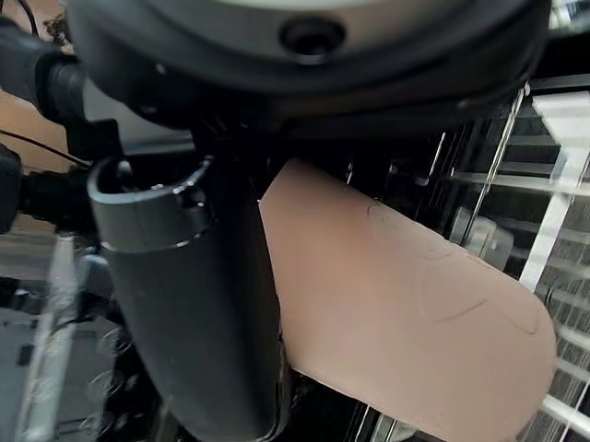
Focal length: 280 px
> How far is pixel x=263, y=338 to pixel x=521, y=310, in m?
Just about 0.091 metres.
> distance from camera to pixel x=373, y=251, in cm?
It's roughly 8.8 centimetres from the lens.
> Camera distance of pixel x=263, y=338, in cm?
Approximately 6.7 centimetres.
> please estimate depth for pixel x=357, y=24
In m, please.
Maybe 0.040 metres.
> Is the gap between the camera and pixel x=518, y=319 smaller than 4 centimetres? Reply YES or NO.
NO
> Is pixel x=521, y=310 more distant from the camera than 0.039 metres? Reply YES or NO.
YES
